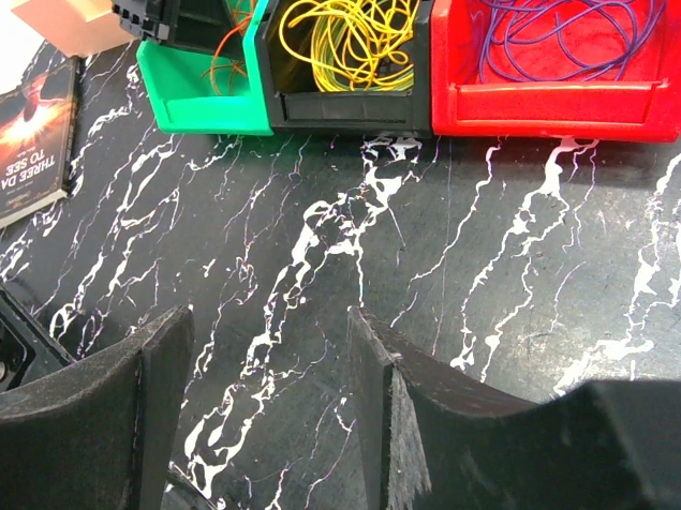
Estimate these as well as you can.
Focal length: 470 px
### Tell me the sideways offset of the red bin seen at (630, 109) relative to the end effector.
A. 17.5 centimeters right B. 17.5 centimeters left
A

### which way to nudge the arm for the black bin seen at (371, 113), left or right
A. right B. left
A

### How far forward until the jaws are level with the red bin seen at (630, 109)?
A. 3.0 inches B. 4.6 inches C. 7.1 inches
B

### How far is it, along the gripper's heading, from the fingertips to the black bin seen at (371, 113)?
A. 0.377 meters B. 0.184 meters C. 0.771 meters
B

